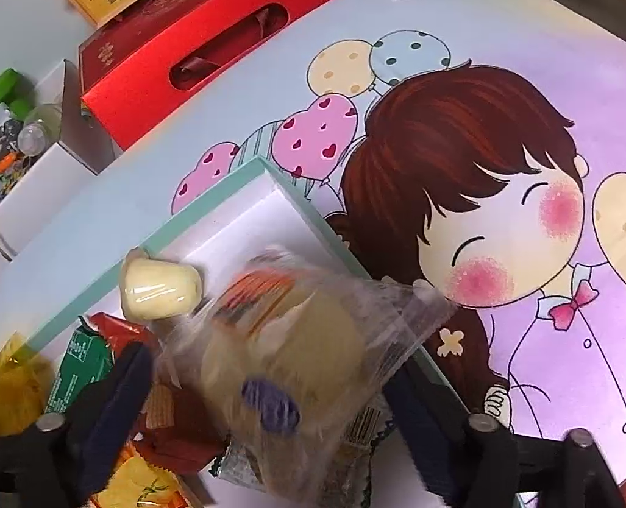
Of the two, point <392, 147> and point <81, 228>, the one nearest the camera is point <392, 147>.
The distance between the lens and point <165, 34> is 13.0 inches.
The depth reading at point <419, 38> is 9.1 inches.
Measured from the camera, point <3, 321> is 10.9 inches away.
